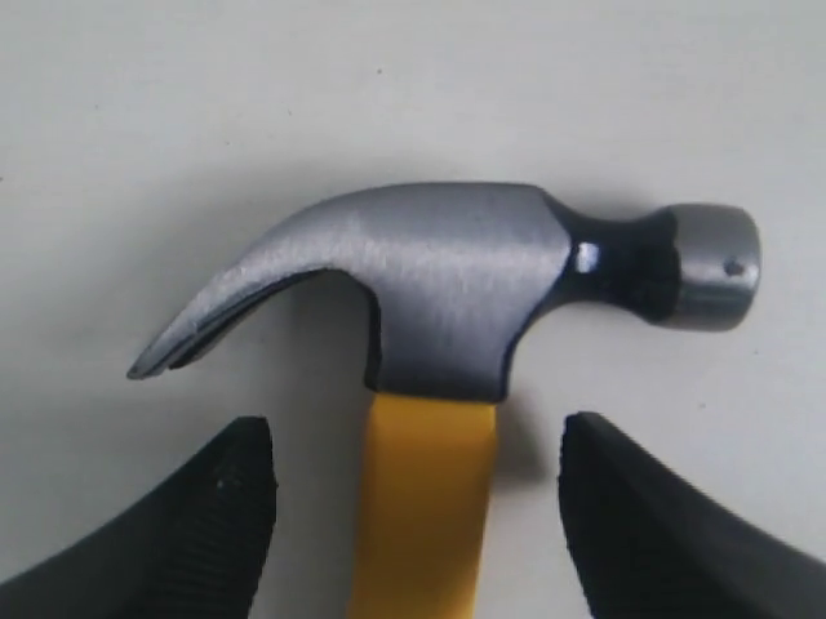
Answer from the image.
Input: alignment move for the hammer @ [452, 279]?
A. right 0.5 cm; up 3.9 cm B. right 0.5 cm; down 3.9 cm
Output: A
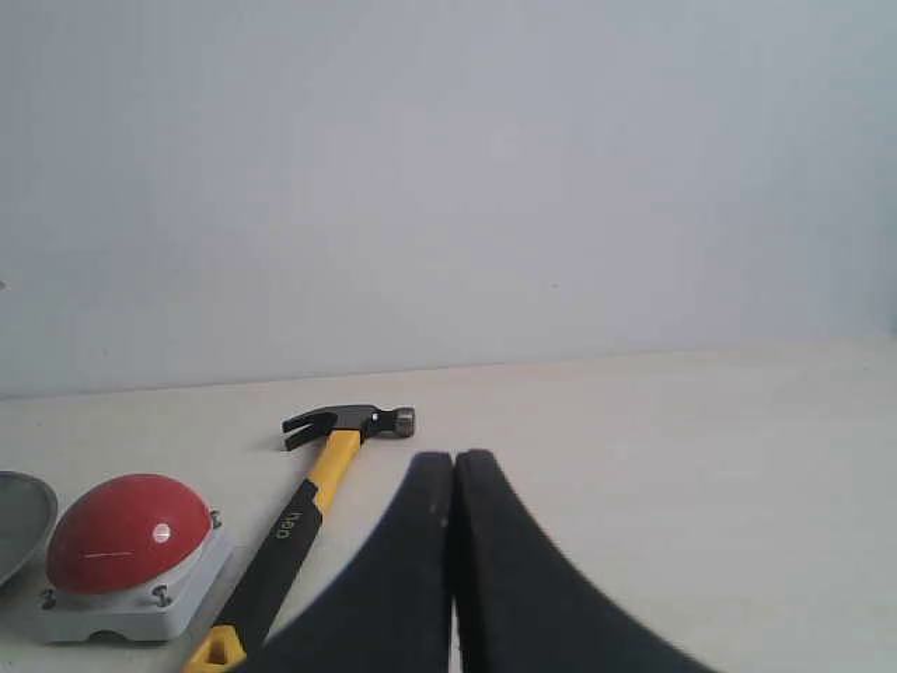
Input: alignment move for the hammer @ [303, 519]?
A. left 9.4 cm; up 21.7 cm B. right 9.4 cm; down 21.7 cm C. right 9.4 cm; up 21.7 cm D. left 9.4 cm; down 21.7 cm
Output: D
